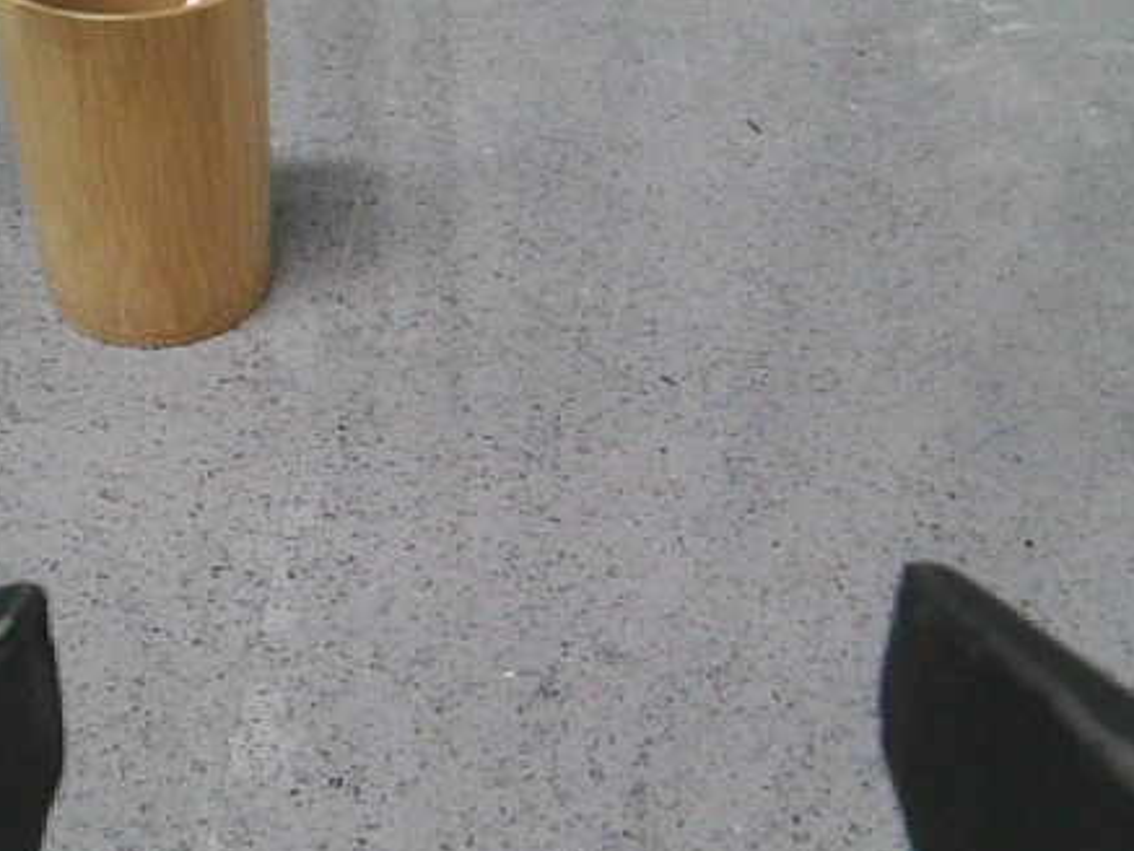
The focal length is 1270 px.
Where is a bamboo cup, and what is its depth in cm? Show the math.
Pixel: (133, 89)
Edge pixels: (14, 123), (266, 114)
Span in pixels = sqrt((266 - 14)**2 + (123 - 114)**2) = 252 px
Actual span ~ 7.5 cm
Depth = focal length * actual span / span in pixels = 1270 * 7.5 / 252 = 37.8 cm
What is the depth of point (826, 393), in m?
0.450
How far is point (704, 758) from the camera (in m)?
0.343
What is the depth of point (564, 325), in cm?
46.6
